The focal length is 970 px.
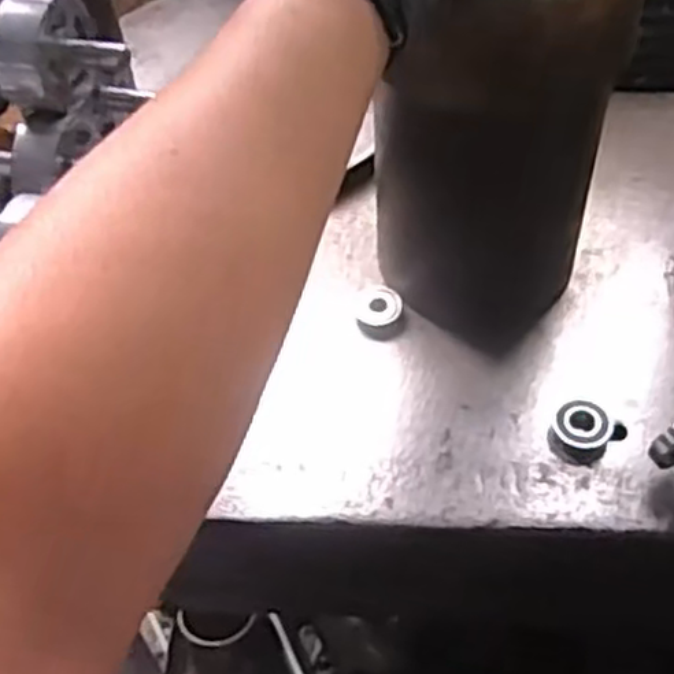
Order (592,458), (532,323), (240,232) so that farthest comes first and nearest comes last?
(532,323), (592,458), (240,232)

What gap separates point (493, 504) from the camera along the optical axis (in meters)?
0.535

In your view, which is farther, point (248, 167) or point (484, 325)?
point (484, 325)

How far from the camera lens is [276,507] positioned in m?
0.547

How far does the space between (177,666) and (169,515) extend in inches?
27.87

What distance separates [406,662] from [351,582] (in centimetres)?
8.5

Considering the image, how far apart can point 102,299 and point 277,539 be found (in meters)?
0.678

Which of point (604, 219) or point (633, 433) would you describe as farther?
point (604, 219)

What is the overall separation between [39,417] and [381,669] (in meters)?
0.718

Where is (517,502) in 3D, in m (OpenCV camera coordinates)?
(0.101, 0.092, 0.536)

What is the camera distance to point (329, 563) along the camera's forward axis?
2.917 feet

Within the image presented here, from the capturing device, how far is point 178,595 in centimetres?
87.9

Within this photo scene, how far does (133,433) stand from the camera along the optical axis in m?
0.247

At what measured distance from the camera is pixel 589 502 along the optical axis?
0.535 metres

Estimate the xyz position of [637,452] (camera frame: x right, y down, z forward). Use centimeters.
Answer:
(17.4, 6.7, 55.1)

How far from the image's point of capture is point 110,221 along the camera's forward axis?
264mm

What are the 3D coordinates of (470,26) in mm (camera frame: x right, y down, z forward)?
(59, -137, 421)

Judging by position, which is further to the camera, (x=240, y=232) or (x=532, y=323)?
(x=532, y=323)

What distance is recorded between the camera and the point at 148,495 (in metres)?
0.257

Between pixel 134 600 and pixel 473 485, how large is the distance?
0.310 m

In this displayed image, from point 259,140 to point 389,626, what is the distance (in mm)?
667

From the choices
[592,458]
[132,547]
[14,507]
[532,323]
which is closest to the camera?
[14,507]

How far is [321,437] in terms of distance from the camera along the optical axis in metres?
0.577
